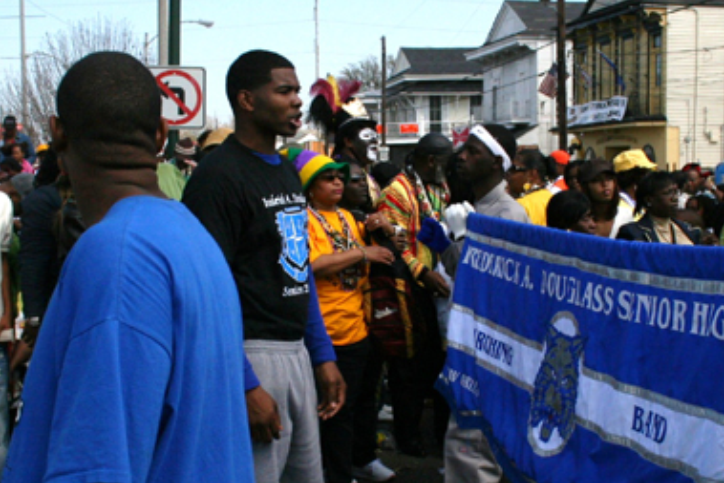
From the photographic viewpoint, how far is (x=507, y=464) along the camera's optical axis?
3955mm

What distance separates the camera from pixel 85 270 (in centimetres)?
199

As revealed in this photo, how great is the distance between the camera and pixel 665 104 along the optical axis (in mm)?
42985

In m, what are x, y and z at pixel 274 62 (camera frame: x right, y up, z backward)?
(-0.36, 0.74, -4.40)

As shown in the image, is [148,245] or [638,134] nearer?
[148,245]

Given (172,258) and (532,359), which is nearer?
(172,258)

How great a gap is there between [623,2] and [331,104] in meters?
38.2

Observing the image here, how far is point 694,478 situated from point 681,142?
42.5 metres

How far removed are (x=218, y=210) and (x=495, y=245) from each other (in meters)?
1.10

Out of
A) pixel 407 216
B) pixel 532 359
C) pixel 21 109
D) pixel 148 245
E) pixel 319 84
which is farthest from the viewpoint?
pixel 21 109

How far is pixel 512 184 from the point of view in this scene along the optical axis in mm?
9389

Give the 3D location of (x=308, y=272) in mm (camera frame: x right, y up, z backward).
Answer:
(-219, -128, -4409)

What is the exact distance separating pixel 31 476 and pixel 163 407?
27cm

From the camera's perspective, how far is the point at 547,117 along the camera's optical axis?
5379cm

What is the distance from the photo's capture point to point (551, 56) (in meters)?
56.0

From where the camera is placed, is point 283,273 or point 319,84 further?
point 319,84

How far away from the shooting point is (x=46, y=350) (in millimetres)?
2036

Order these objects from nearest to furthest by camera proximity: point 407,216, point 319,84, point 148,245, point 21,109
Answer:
point 148,245
point 407,216
point 319,84
point 21,109

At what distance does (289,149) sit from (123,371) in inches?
224

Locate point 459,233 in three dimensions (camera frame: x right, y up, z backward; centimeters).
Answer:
(62, 5, -668)

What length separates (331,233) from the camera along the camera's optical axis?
20.3ft

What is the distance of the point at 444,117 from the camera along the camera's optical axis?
220ft

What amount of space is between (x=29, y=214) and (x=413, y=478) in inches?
126
